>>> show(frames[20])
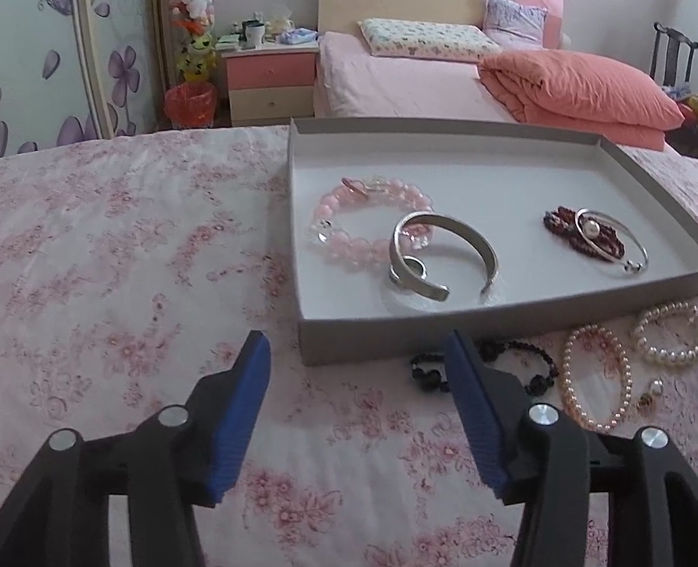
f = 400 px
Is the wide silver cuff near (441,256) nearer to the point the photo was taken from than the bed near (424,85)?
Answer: Yep
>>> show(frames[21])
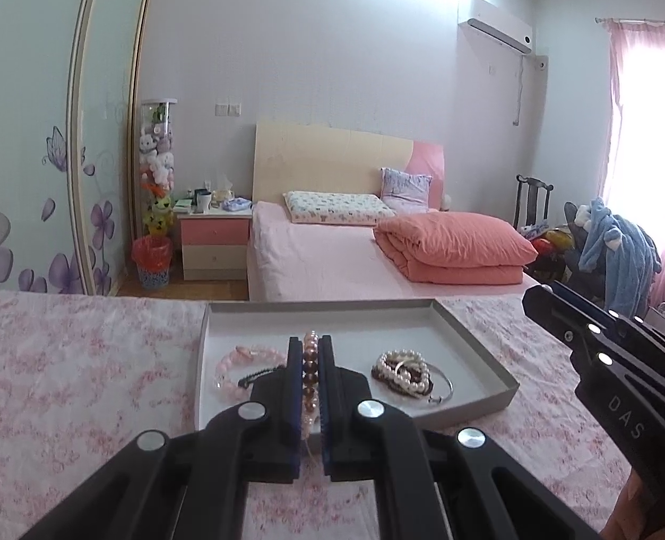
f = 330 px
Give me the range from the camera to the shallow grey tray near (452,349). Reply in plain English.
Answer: Relative to the camera, the shallow grey tray near (452,349) sits at a depth of 40.8 cm.
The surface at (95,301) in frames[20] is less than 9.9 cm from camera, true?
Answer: Nope
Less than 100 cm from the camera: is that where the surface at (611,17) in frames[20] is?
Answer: Nope
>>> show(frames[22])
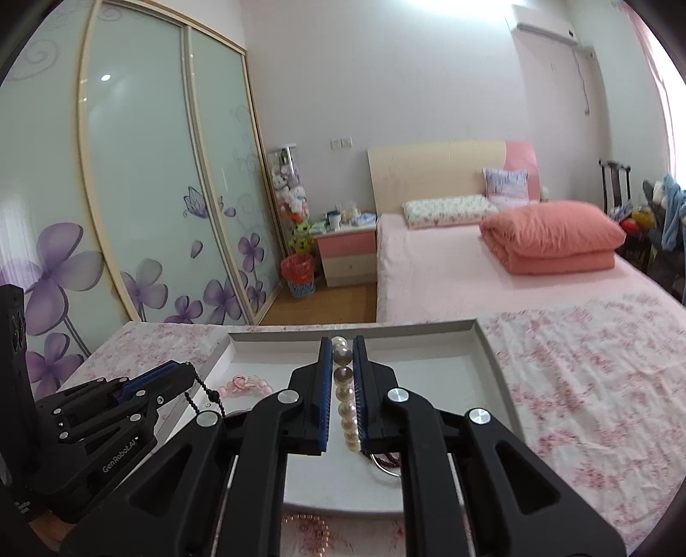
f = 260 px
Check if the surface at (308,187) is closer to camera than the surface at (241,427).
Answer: Nope
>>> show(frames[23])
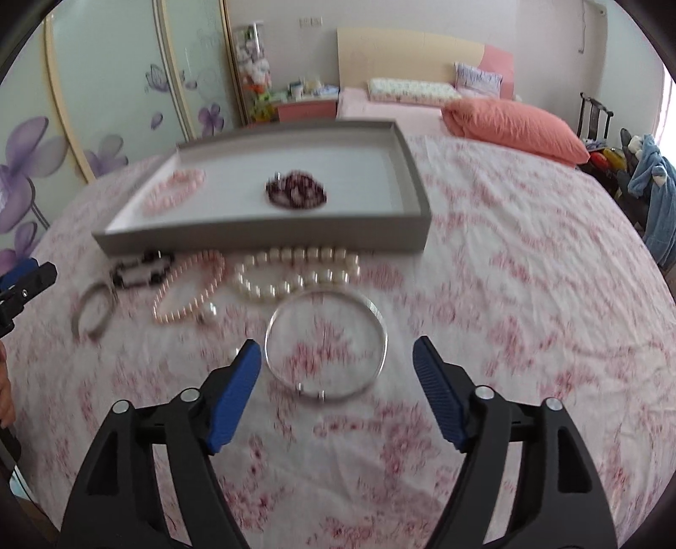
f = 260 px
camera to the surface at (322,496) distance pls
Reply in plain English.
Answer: The z-distance from the camera to the surface at (322,496) is 8.8 cm.
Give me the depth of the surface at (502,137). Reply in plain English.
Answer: Along the camera's viewing axis, the surface at (502,137) is 80.4 cm out.
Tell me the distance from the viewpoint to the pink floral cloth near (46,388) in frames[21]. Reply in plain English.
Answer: The pink floral cloth near (46,388) in frames[21] is at a depth of 22.4 cm.
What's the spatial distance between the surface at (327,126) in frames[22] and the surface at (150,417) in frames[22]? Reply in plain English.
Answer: In the real scene, the surface at (327,126) in frames[22] and the surface at (150,417) in frames[22] are separated by 222.3 cm, point to point.
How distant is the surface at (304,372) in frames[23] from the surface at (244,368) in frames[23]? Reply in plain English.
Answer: The real-world distance between the surface at (244,368) in frames[23] and the surface at (304,372) in frames[23] is approximately 4.6 cm.
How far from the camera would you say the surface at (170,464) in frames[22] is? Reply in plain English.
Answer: The estimated depth of the surface at (170,464) in frames[22] from the camera is 4.7 cm.
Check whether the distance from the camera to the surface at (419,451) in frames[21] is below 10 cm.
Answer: Yep
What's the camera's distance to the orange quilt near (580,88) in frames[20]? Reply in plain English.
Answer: The orange quilt near (580,88) in frames[20] sits 97.8 cm from the camera.
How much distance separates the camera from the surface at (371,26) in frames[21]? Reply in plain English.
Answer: From where the picture was taken, the surface at (371,26) in frames[21] is about 192.2 cm away.
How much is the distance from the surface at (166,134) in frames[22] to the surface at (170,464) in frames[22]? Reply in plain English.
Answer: Taking depth into account, the surface at (166,134) in frames[22] and the surface at (170,464) in frames[22] are 150.5 cm apart.
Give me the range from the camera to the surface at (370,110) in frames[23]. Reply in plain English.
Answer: The camera sees the surface at (370,110) in frames[23] at a depth of 129.0 cm.
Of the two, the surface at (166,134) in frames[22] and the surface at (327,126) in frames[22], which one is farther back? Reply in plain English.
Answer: Comparing how far the surface at (166,134) in frames[22] and the surface at (327,126) in frames[22] are from the camera, the farther is the surface at (327,126) in frames[22].
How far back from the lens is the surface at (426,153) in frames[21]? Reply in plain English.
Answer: The surface at (426,153) in frames[21] appears at a camera distance of 237.0 cm.
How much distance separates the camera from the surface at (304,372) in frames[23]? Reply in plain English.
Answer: The z-distance from the camera to the surface at (304,372) in frames[23] is 13.1 cm.
